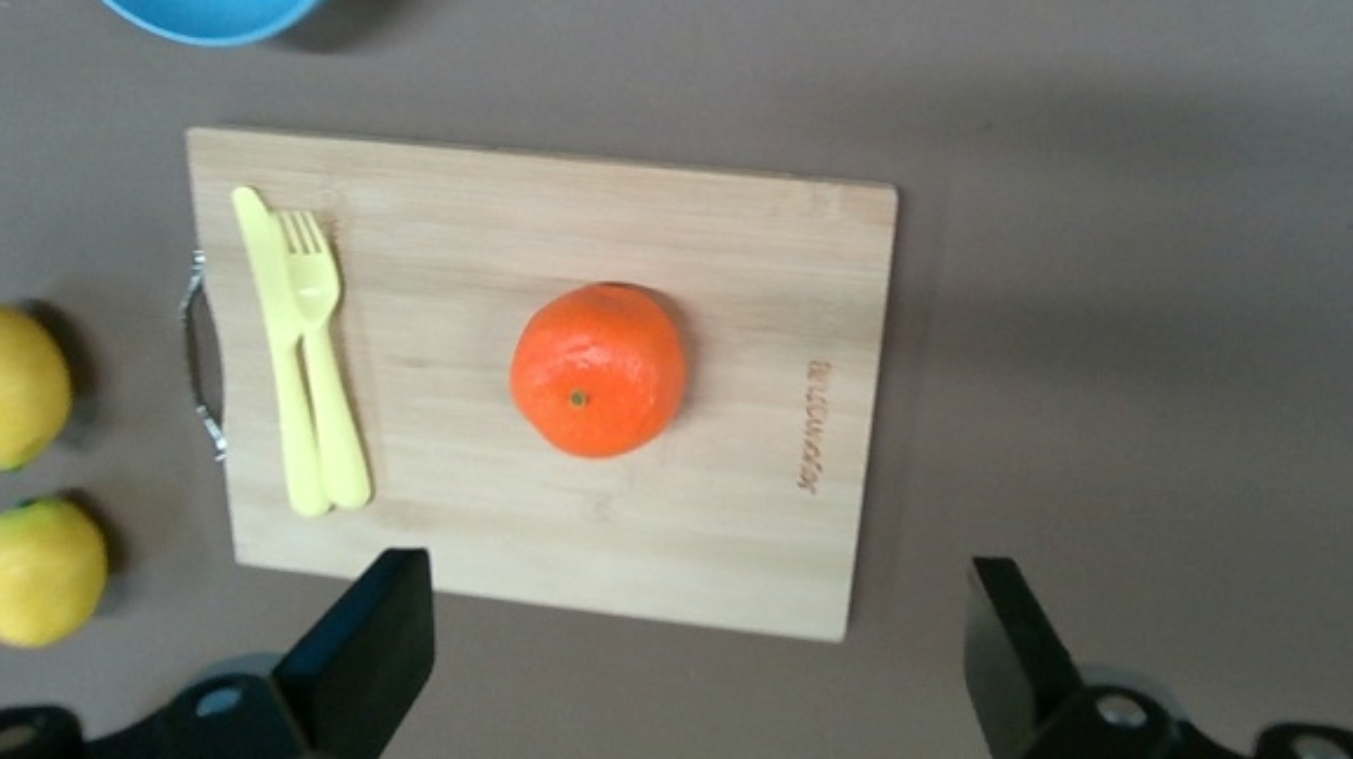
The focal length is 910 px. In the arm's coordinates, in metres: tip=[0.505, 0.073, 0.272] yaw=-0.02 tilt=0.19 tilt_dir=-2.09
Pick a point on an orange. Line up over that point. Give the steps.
Orange: pixel (596, 364)
Where the gripper would land: (785, 257)
Gap right in the picture ≈ -0.076 m
Gap up in the picture ≈ -0.034 m
Picture right, in the arm's axes = (cos(yaw), sin(yaw)) = (cos(-0.02), sin(-0.02)) = (1.000, -0.020)
Picture up, in the arm's axes = (-sin(yaw), cos(yaw)) = (0.020, 1.000)
Move = gap right * picture right + gap up * picture up = -0.076 * (1.000, -0.020) + (-0.034) * (0.020, 1.000) = (-0.077, -0.032) m
Target = tip + move = (0.505, 0.073) + (-0.077, -0.032) = (0.428, 0.041) m
Distance to move = sqrt((-0.077)^2 + (-0.032)^2) = 0.083 m
Lined up already (within 0.02 m)? 0.083 >= 0.02, so no
